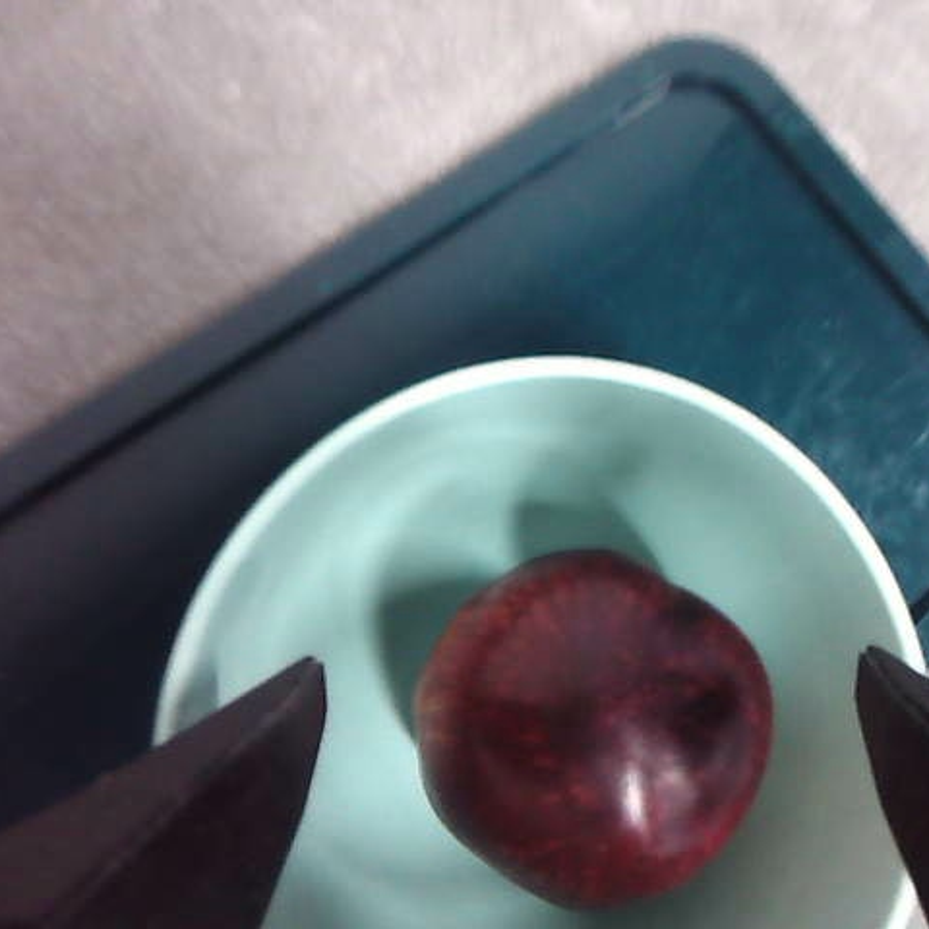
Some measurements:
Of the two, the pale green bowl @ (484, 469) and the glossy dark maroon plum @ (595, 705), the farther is the pale green bowl.
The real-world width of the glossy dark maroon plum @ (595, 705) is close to 6 cm.
